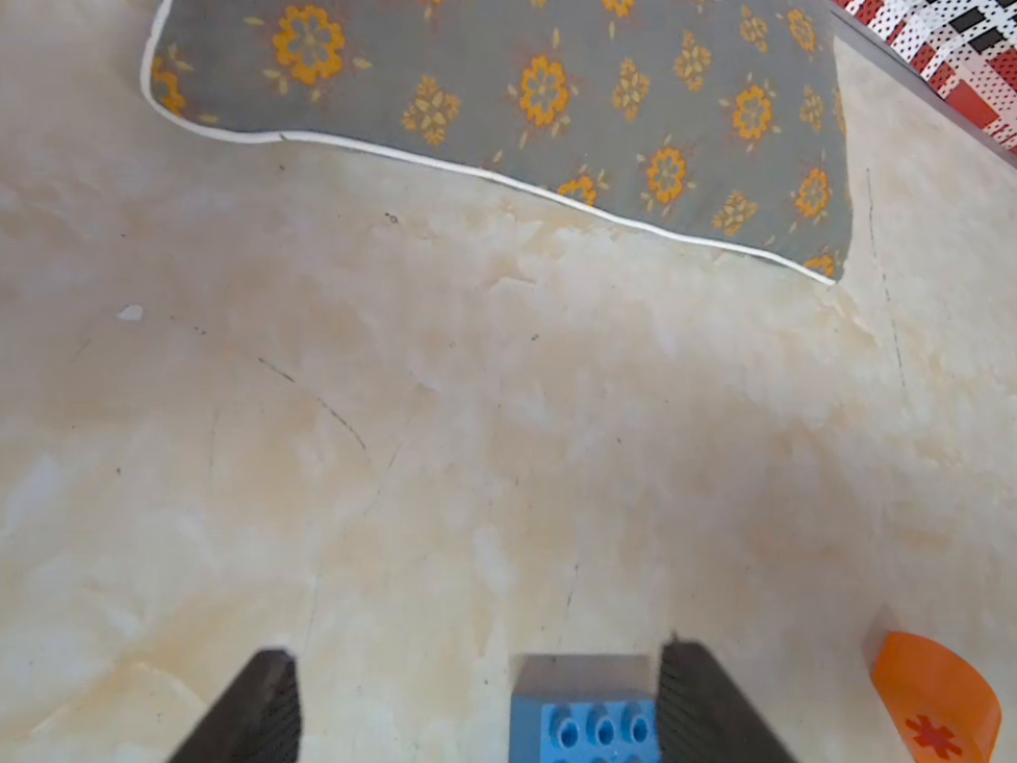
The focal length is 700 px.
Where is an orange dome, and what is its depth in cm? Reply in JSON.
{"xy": [937, 711], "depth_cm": 34.4}
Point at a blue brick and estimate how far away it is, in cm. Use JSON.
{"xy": [586, 738], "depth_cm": 24.4}
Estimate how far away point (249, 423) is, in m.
0.229
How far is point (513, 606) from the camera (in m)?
0.264
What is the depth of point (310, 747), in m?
0.215
